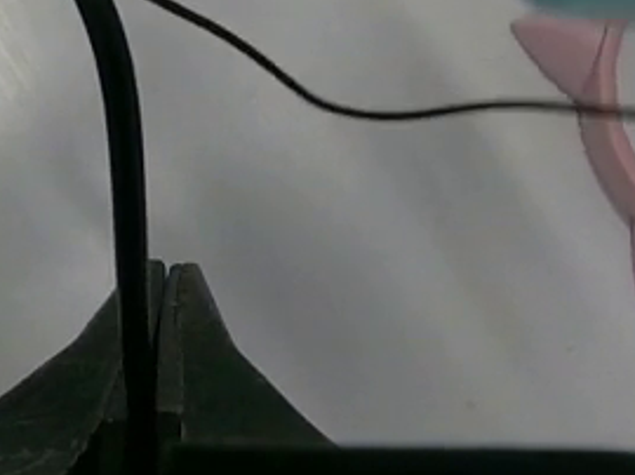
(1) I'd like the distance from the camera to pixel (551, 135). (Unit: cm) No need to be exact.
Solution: 50 centimetres.
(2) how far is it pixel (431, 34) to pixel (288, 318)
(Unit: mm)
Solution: 169 millimetres.
